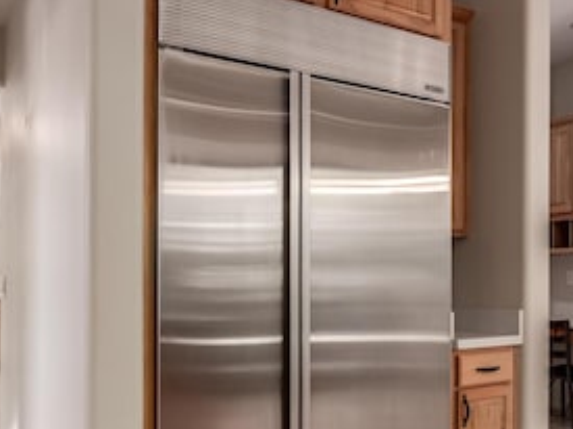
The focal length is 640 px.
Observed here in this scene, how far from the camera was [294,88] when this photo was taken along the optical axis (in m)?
2.30

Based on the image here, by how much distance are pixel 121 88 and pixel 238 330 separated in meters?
0.84

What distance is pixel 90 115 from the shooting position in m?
1.92

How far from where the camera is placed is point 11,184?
12.4ft

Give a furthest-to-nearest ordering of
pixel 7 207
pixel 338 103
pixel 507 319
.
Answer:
pixel 7 207 > pixel 507 319 > pixel 338 103

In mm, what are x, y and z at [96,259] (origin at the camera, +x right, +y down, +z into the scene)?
(-541, 135, 1872)

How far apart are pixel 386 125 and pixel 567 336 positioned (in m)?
2.84

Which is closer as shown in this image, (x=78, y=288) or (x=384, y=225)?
(x=78, y=288)

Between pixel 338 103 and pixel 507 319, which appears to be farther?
pixel 507 319

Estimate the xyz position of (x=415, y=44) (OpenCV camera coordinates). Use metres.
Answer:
(0.54, -0.69, 2.66)

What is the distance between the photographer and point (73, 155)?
2119mm

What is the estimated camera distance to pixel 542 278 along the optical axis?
113 inches

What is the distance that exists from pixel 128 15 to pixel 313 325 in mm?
1170

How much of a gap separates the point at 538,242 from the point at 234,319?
5.06 ft

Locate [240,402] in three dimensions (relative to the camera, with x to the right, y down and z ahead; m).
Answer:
(-0.15, 0.64, 2.12)

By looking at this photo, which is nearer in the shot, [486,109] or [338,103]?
[338,103]

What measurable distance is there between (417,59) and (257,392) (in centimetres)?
149

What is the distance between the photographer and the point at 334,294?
7.65 ft

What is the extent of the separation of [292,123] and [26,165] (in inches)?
61.0

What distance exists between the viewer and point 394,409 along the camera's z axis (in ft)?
7.99

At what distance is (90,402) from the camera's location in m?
1.83

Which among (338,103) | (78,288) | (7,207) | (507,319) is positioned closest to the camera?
(78,288)

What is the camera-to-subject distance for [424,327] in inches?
99.4
